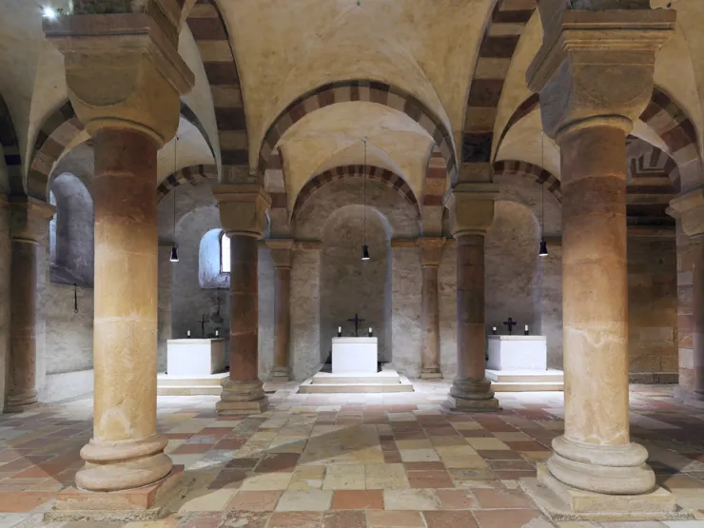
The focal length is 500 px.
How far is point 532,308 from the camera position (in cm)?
1438

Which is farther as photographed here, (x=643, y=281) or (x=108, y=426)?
(x=643, y=281)

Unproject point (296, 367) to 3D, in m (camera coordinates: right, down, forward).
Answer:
(-1.51, 2.83, 13.58)

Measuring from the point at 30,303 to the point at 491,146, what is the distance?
8224 millimetres

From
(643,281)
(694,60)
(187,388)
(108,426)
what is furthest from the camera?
(643,281)

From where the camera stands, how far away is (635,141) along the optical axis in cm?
1159

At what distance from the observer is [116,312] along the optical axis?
3877 mm

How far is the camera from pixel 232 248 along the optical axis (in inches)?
325

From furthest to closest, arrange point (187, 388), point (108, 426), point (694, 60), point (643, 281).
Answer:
point (643, 281)
point (187, 388)
point (694, 60)
point (108, 426)

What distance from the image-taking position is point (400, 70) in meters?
8.32

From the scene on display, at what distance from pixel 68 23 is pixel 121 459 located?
3.35 m

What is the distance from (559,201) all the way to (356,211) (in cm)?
570

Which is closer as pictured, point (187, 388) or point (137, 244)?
point (137, 244)

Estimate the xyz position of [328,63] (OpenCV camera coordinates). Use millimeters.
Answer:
(-384, -3330, 8247)

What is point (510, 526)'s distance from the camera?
3.51m

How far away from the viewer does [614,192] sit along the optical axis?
12.6 ft

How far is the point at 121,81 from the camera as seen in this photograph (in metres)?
3.87

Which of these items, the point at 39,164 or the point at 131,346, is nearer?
the point at 131,346

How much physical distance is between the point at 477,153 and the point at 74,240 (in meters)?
9.48

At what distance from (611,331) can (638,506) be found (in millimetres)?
1263

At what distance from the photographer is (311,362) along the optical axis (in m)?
13.7

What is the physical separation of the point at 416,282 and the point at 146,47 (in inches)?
422

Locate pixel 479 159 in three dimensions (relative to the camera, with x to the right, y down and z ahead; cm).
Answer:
(207, -170, 805)
